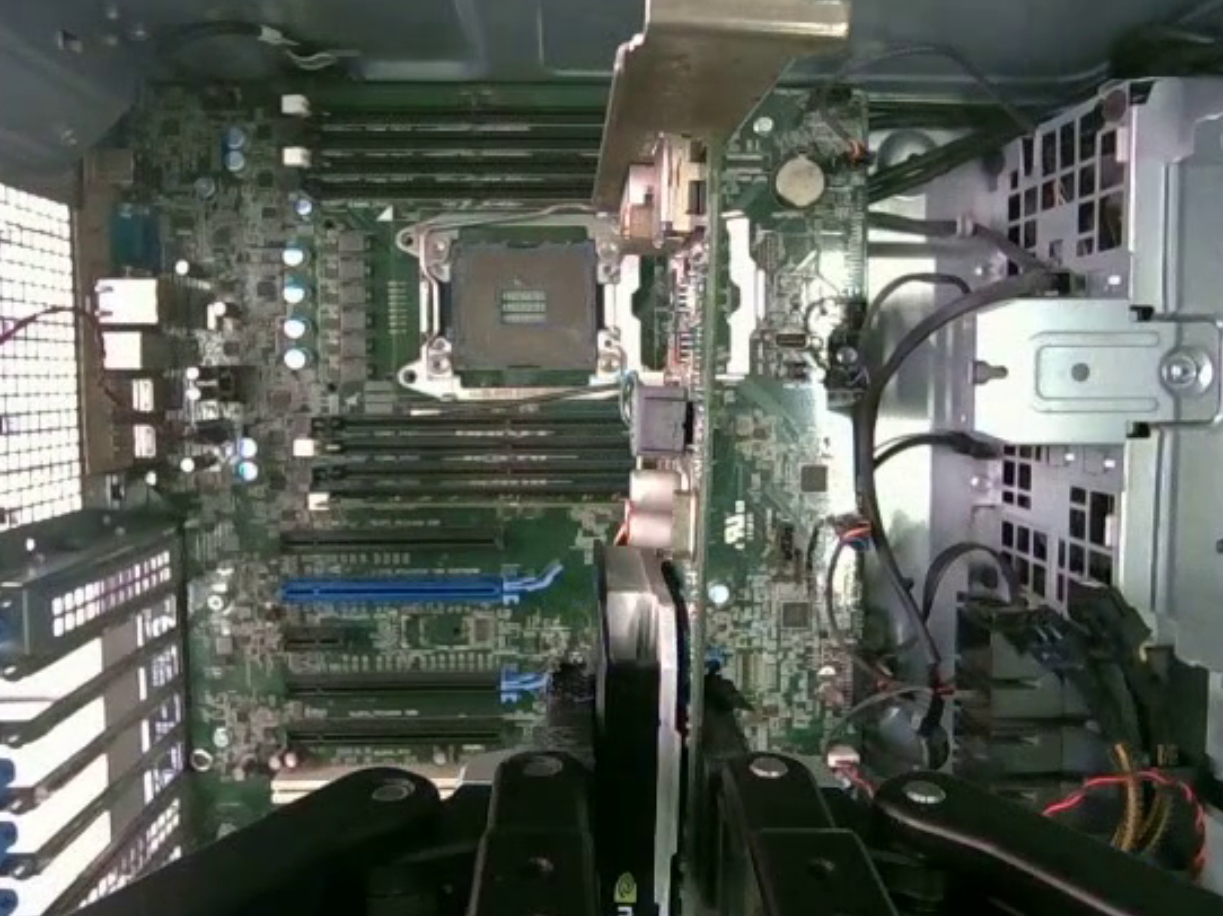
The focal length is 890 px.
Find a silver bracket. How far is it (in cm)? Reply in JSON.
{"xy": [1068, 373], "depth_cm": 29.5}
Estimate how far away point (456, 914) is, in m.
0.10
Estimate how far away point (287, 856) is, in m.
0.09
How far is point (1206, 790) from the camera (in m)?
0.29
